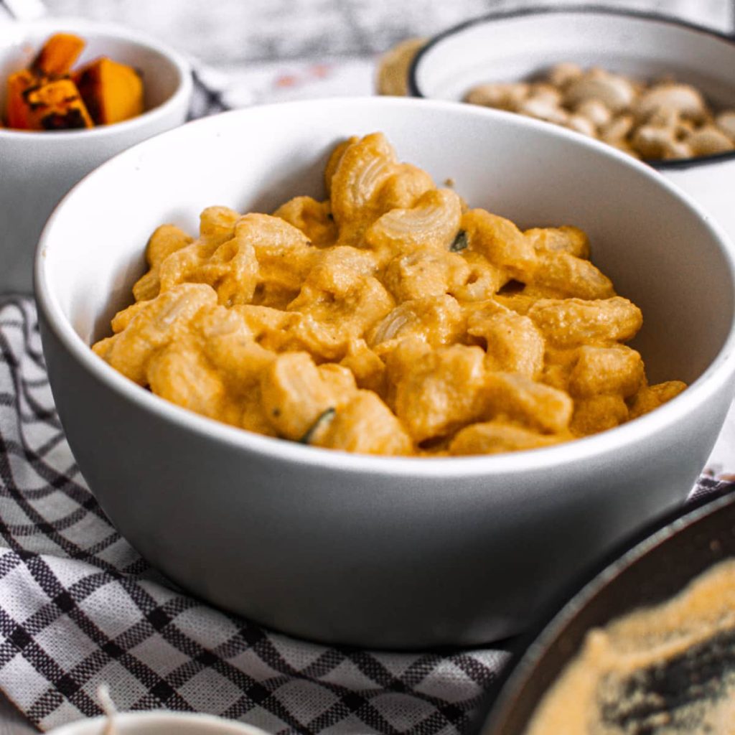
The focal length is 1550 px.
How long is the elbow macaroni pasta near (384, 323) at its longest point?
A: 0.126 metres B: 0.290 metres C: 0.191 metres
A
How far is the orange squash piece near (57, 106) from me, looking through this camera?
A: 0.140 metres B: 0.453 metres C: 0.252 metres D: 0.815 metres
B
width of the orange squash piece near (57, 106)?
0.019 metres
